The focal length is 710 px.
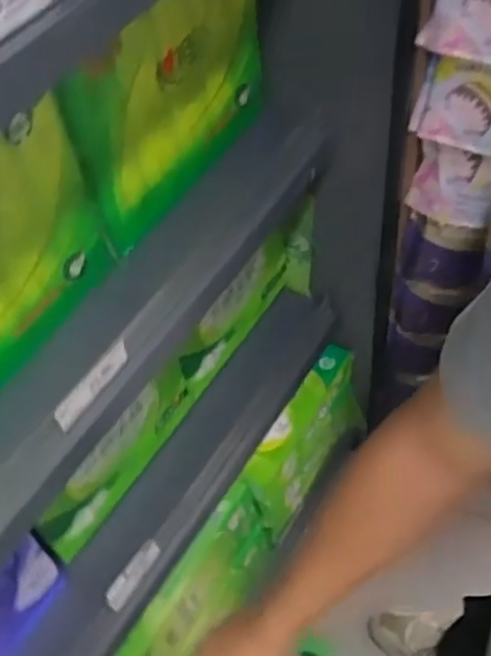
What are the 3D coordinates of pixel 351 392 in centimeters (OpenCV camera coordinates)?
(20.1, 12.2, 133.1)

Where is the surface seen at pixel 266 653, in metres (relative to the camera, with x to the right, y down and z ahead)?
(0.017, 0.265, 0.567)

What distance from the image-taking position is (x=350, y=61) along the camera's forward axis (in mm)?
895

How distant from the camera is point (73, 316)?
2.573 ft

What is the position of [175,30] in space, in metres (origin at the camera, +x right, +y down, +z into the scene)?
(-0.080, -0.346, 0.869)

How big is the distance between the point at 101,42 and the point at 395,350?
803mm

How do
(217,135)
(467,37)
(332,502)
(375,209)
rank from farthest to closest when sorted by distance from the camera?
(375,209) → (217,135) → (467,37) → (332,502)

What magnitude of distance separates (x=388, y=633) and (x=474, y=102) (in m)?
0.960

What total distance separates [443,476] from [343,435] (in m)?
0.997

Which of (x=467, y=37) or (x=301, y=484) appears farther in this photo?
(x=301, y=484)

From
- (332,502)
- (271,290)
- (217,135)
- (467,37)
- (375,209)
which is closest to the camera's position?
(332,502)

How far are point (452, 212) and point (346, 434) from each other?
1.992ft

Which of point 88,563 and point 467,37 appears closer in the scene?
point 467,37

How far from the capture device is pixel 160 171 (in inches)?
32.76

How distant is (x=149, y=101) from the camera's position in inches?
30.83

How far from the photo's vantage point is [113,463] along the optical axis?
39.97 inches

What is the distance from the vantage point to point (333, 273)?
116.4 centimetres

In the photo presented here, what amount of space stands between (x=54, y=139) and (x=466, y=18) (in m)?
0.449

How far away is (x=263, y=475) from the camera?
1.167 meters

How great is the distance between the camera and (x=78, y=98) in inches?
27.79

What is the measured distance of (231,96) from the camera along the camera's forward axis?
0.889m

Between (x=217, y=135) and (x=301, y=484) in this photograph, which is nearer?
(x=217, y=135)

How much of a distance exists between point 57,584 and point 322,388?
1.797 ft
